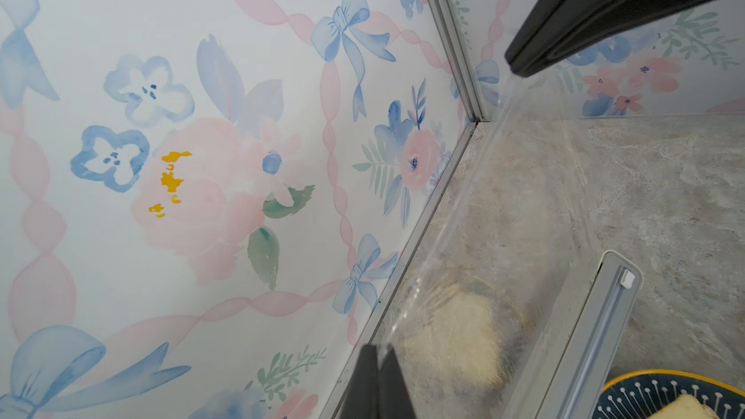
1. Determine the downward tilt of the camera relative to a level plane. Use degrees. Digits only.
40
